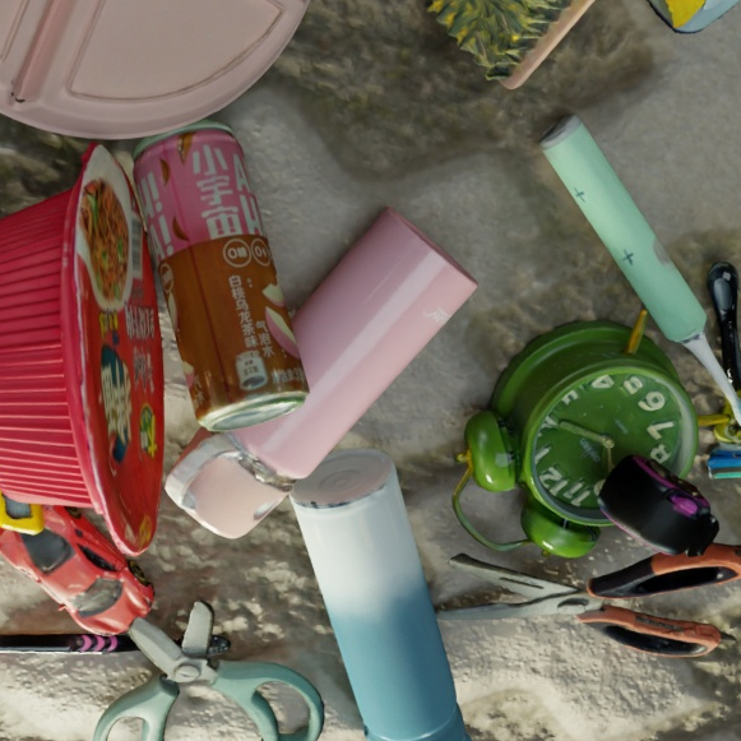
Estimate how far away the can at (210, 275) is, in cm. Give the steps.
Edges: (178, 129), (257, 422)
Physical size parallel to the image plane ≈ 15.1 cm
Size in the image = √((257 − 178)² + (422 − 129)²) = 303 px
Focal length ≈ 1170 px
Depth = focal length × physical size ÷ size in the image = 1170 × 15.1 ÷ 303 = 58.3 cm
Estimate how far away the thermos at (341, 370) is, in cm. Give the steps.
Edges: (434, 244), (193, 518)
Physical size parallel to the image plane ≈ 19.8 cm
Size in the image = √((434 − 193)² + (518 − 244)²) = 365 px
Depth = focal length × physical size ÷ size in the image = 1170 × 19.8 ÷ 365 = 63.5 cm
